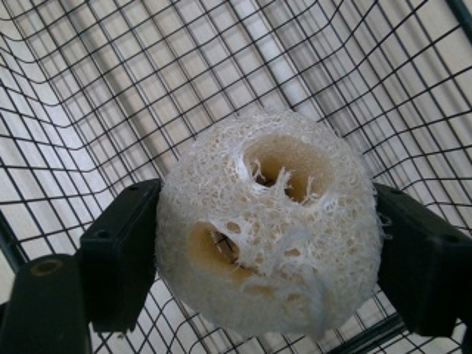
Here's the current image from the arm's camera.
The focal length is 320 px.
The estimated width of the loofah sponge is 2.2 in.
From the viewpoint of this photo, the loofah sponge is 2.9 in away.
